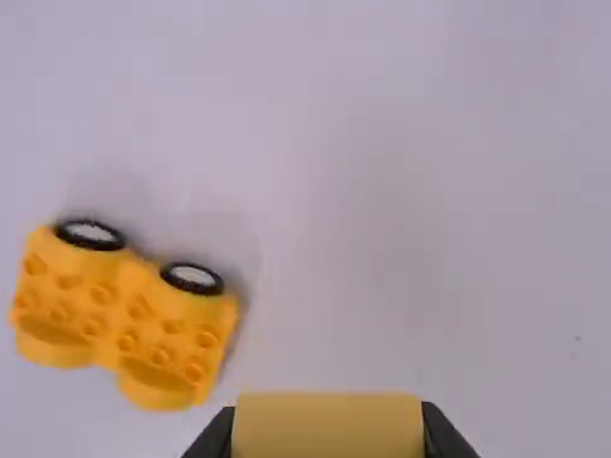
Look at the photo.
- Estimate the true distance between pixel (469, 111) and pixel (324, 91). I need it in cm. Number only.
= 6.1
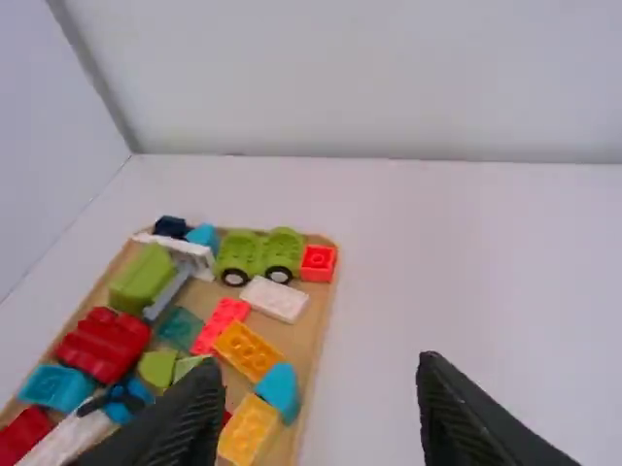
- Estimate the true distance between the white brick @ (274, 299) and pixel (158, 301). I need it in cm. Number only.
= 11.3
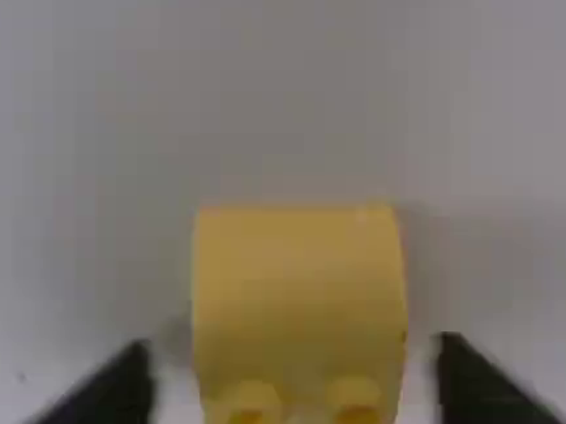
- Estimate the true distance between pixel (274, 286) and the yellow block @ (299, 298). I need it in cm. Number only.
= 0.4
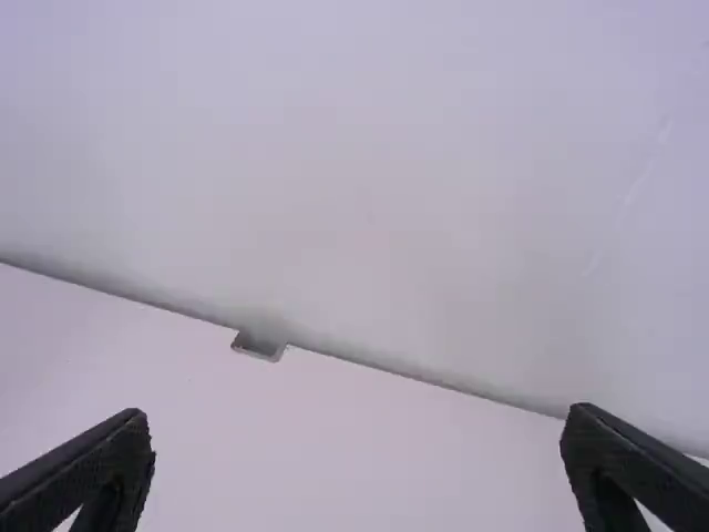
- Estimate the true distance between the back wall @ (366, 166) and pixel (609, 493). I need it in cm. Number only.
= 34.5
